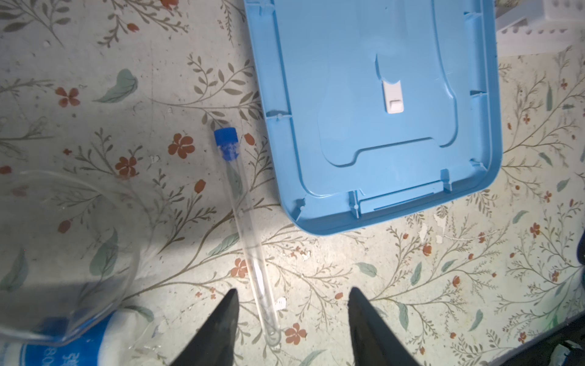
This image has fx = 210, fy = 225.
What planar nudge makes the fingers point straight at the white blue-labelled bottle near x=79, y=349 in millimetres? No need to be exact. Left: 113 mm, then down: 36 mm.
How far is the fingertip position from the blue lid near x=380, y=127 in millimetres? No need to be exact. About 156 mm.
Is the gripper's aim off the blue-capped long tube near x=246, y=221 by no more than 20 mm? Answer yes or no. No.
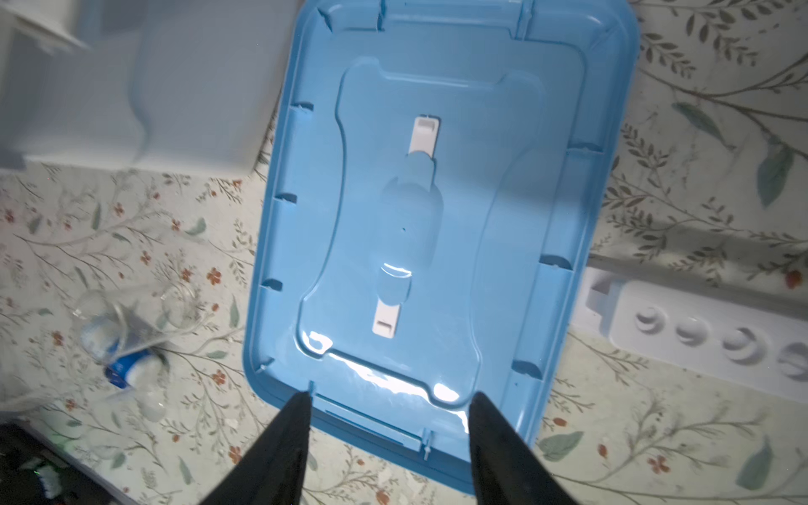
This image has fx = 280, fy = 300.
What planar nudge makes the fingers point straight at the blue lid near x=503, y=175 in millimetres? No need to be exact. Right: 85 mm, then up: 38 mm.
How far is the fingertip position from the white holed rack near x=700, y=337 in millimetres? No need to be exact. About 168 mm.
